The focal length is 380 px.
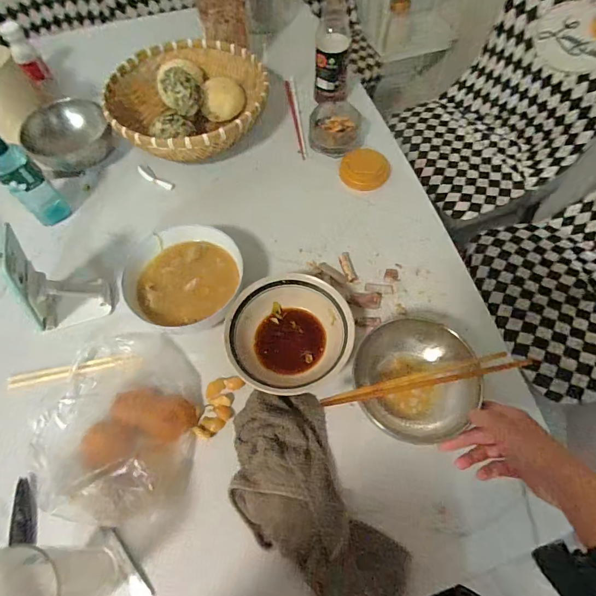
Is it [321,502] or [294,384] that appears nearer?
[321,502]

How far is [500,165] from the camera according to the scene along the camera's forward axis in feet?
3.540

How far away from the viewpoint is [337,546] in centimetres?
42.4

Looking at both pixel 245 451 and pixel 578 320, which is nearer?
pixel 245 451

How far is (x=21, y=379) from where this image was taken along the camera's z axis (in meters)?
0.550

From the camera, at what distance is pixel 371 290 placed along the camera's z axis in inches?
23.59

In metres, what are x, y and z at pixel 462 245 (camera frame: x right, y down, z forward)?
(0.430, -0.137, 1.001)

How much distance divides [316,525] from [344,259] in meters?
0.374

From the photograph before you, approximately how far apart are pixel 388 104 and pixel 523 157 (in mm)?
1179

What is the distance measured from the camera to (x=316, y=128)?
0.737 metres

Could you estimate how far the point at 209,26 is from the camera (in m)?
0.793

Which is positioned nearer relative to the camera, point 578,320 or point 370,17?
point 578,320

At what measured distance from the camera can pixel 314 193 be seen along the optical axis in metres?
0.702

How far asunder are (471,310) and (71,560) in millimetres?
627

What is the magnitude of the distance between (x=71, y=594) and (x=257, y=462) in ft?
0.920

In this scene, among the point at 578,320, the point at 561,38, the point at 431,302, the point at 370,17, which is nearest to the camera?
the point at 431,302

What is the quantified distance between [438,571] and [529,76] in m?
1.176

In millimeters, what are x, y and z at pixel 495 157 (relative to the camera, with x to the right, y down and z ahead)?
(567, -405, 1099)

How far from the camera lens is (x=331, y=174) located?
27.99 inches

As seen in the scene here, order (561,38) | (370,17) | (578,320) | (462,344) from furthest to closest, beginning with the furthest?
(370,17), (561,38), (578,320), (462,344)

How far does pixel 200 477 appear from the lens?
0.491 meters

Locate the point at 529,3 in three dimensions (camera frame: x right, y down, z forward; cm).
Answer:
(60.2, -76.5, 99.4)

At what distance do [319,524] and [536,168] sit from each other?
1086mm
